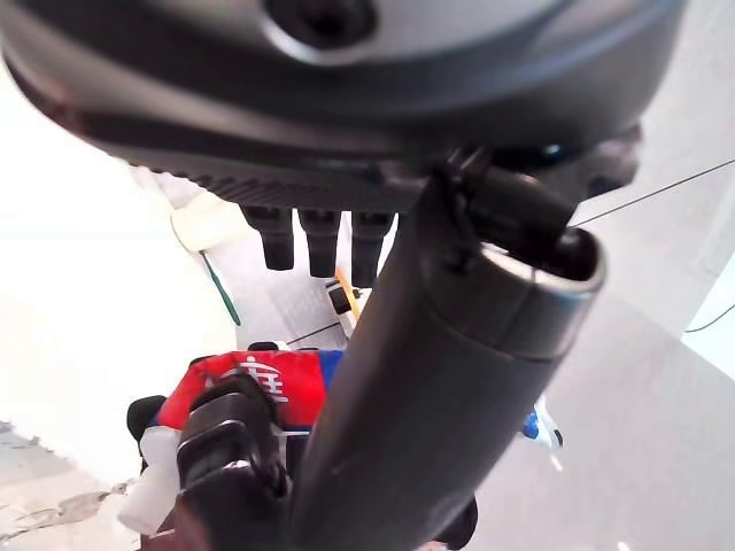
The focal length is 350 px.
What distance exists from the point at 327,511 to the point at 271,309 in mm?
736

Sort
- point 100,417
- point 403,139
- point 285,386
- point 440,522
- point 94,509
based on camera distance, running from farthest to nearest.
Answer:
1. point 100,417
2. point 94,509
3. point 285,386
4. point 440,522
5. point 403,139

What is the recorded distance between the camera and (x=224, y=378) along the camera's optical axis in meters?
0.135

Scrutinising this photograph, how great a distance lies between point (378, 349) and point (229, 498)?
0.207 ft

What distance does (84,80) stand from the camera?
4.7cm

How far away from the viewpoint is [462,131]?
50 millimetres

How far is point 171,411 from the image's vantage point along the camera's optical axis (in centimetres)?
12.5

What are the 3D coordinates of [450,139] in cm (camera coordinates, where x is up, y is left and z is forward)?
(2.2, -1.2, 5.1)

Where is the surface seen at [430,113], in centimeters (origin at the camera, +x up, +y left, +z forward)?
(2.4, -0.9, 4.7)

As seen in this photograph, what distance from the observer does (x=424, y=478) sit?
0.254 feet

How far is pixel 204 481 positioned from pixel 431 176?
0.310 ft

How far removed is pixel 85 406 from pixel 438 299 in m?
0.291

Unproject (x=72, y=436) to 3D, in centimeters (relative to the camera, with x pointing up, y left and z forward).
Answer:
(-9.5, 18.5, 21.6)

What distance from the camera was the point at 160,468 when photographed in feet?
0.428

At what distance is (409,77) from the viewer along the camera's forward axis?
0.044 m

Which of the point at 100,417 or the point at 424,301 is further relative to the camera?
the point at 100,417

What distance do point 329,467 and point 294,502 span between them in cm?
2.1

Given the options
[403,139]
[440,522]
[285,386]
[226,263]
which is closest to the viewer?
[403,139]

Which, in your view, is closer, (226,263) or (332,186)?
(332,186)

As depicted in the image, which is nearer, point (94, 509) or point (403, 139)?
point (403, 139)

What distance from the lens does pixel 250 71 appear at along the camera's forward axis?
44mm

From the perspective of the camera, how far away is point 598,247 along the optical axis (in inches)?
2.43
